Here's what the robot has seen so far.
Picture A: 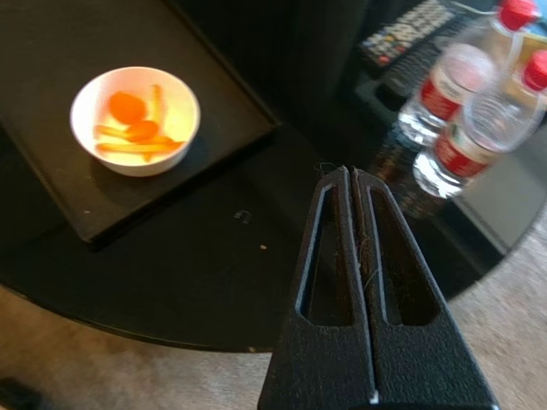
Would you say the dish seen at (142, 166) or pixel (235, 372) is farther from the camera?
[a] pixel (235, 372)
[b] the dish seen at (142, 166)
a

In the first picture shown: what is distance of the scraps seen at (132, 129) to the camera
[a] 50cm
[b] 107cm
a

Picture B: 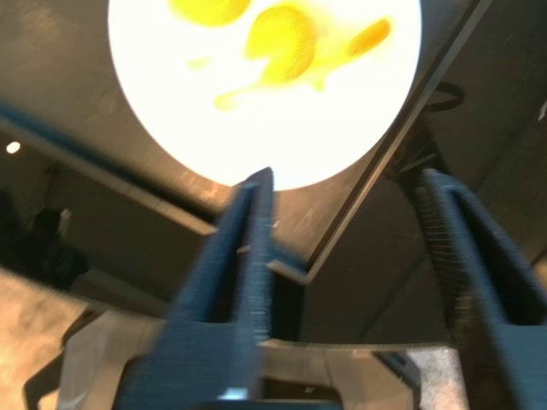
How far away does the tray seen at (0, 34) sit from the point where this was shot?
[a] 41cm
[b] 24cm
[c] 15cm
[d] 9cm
b

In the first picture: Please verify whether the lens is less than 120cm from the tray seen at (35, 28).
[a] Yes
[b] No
a

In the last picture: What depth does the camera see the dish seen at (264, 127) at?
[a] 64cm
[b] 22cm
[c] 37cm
b

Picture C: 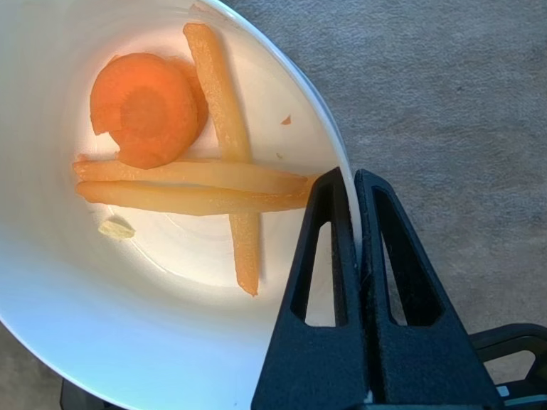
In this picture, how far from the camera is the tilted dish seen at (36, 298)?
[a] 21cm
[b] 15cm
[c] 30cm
b

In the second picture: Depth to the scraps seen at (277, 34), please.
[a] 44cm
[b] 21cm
b

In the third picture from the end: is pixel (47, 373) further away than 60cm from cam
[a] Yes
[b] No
a

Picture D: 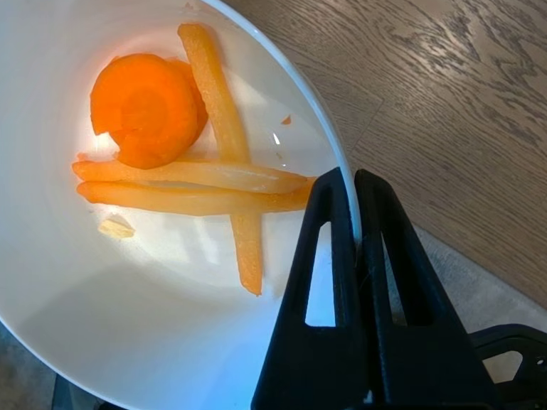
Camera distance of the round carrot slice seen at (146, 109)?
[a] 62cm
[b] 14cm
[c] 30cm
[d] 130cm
b

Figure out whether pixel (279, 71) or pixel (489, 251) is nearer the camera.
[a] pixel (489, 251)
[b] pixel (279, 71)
b

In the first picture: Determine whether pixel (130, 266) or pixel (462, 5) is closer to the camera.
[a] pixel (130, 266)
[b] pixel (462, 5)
a

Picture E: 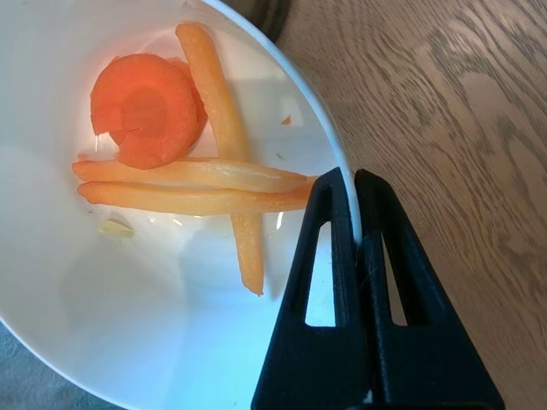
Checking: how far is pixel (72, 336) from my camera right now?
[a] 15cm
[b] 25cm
a

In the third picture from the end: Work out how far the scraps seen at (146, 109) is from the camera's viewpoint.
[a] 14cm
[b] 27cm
a

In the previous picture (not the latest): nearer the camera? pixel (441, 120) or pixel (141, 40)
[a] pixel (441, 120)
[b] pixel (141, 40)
b

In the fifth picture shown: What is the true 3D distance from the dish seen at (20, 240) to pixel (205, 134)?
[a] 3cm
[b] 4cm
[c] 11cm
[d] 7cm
d

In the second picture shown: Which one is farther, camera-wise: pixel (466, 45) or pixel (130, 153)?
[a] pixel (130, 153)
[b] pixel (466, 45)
a

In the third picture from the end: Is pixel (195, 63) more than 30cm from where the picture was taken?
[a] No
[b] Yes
a

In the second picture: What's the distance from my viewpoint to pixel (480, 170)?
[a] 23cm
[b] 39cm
a

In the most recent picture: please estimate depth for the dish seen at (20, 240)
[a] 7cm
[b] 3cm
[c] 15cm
c

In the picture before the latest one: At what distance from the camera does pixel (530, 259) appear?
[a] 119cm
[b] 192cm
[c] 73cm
c

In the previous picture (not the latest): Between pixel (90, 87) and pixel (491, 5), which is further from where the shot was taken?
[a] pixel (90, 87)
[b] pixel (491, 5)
b

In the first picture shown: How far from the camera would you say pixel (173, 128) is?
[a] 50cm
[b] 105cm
a

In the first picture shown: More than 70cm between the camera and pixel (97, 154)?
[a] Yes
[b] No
b

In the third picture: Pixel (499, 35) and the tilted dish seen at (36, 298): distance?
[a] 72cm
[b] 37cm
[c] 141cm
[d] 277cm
a

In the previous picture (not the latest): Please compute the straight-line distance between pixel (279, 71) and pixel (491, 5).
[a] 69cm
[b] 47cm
a

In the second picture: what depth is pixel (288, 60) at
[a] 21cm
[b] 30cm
a

